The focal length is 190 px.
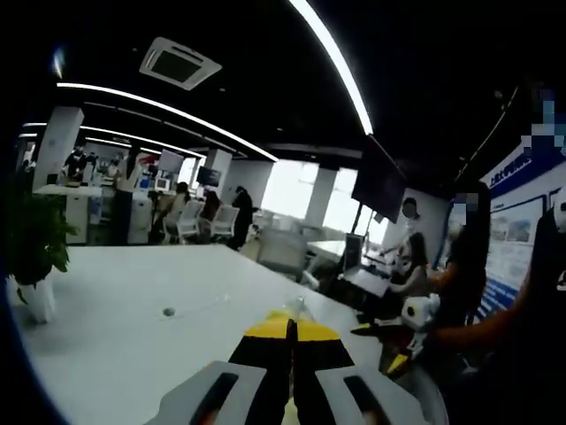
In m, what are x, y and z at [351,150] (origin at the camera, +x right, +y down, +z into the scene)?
(1.221, -1.641, 3.501)

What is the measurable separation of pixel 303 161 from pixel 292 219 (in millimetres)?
1669

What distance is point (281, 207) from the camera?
5178 millimetres

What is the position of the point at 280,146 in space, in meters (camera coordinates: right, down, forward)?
(-0.289, -2.052, 4.272)

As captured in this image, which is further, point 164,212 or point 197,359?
point 164,212

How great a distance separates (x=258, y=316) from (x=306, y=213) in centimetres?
434.9

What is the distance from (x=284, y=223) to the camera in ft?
14.967

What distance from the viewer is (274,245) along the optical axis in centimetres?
166.2

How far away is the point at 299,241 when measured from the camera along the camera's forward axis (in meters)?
1.705

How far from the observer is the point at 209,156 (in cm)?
546.6

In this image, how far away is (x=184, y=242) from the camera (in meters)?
2.349

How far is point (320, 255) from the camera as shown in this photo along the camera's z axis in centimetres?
223.6

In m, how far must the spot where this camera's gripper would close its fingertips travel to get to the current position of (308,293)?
0.808

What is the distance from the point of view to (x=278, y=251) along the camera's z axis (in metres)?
1.647

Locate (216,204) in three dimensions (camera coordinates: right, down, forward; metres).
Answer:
(-1.292, -0.442, 2.968)

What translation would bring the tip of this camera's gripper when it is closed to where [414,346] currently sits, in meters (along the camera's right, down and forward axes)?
(0.245, 0.181, 0.135)

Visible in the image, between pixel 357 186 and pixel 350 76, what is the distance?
1.285 metres

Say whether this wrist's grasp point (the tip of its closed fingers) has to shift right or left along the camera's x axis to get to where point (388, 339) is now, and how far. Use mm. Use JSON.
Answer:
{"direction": "right", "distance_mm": 223}

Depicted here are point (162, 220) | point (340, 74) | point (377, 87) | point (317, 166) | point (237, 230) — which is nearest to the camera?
point (340, 74)

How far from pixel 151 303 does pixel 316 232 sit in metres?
3.767

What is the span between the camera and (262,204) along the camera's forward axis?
5.445m

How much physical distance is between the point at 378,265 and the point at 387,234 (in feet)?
8.200

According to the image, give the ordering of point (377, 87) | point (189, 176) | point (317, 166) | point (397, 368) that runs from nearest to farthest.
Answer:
1. point (397, 368)
2. point (377, 87)
3. point (317, 166)
4. point (189, 176)

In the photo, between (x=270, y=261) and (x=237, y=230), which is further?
(x=237, y=230)

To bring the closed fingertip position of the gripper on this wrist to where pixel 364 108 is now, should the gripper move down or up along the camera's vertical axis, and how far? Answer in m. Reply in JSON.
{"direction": "up", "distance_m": 1.392}

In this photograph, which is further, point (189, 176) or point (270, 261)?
point (189, 176)

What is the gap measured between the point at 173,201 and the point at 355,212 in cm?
373.5
